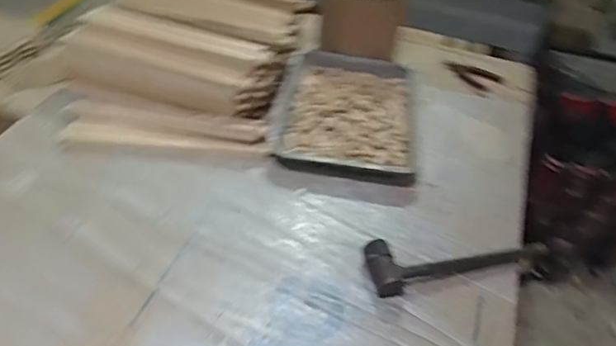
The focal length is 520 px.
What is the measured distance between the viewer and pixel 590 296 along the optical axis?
70.17 inches

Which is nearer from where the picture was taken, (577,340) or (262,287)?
(262,287)

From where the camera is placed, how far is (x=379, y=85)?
1.246 metres

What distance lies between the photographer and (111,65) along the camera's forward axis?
3.367 feet

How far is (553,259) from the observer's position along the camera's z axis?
6.039ft

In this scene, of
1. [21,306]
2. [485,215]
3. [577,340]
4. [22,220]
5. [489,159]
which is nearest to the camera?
[21,306]

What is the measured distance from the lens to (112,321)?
2.541 ft

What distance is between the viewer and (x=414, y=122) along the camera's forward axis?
113.1 centimetres

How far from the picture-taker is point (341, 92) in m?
1.171

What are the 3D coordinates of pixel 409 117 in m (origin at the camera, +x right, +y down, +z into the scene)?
(0.223, -0.122, 1.144)

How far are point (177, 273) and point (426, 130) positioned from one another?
0.600 m

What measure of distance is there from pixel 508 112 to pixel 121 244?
2.968 feet

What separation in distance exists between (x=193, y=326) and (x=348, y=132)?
0.522 meters

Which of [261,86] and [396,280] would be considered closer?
[396,280]

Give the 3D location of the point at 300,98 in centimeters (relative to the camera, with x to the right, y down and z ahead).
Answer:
(-1.6, -16.7, 117.1)

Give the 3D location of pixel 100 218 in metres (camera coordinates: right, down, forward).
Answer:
(-0.348, 0.076, 0.872)

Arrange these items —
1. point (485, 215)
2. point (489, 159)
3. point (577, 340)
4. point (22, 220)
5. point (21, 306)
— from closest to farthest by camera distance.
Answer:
point (21, 306)
point (22, 220)
point (485, 215)
point (489, 159)
point (577, 340)

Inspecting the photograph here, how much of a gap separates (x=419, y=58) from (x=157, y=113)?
2.205 ft

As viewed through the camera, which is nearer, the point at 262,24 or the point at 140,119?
the point at 140,119

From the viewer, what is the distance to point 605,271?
6.052 ft

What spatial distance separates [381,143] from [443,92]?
27.1 cm

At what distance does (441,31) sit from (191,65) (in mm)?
1087

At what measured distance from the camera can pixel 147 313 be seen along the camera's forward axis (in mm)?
784
